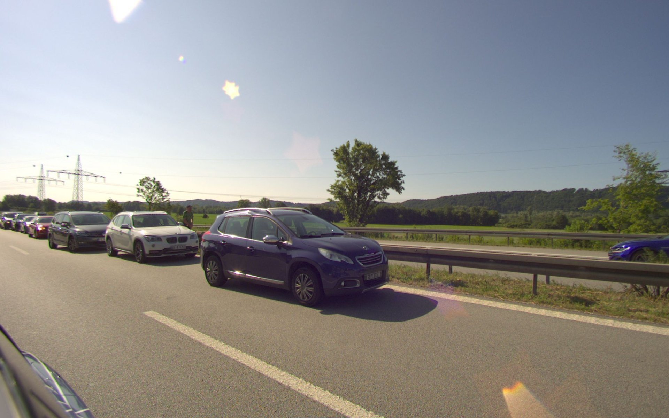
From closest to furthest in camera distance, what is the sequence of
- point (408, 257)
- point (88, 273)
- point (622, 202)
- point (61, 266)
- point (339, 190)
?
point (408, 257), point (88, 273), point (61, 266), point (622, 202), point (339, 190)

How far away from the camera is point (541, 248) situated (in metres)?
16.9

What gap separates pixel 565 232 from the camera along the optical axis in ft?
62.7

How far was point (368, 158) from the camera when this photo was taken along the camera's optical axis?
97.7 feet

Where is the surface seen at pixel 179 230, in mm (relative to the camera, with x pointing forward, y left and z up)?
(11096, 4784, -700)

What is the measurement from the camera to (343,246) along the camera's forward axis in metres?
5.46

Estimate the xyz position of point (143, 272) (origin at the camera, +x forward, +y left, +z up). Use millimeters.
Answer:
(9009, 4810, -1618)

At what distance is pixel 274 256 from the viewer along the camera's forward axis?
5.75 metres

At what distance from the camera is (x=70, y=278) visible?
26.9ft

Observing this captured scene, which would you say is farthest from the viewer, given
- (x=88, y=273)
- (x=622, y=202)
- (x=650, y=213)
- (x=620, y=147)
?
(x=622, y=202)

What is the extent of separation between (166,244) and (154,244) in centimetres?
31

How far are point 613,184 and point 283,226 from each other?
68.8ft

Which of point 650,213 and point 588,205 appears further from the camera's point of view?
point 588,205

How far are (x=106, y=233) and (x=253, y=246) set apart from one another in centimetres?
917

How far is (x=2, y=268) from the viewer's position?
391 inches

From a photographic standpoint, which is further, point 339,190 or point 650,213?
point 339,190

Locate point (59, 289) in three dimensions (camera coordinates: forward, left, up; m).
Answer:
(6.87, 5.33, -1.57)

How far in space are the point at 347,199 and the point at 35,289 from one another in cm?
2405

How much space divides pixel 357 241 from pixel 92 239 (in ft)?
41.7

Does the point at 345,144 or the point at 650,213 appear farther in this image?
the point at 345,144

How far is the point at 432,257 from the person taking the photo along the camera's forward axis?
22.9ft

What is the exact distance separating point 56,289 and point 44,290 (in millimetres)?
239

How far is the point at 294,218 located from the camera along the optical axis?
23.7 ft
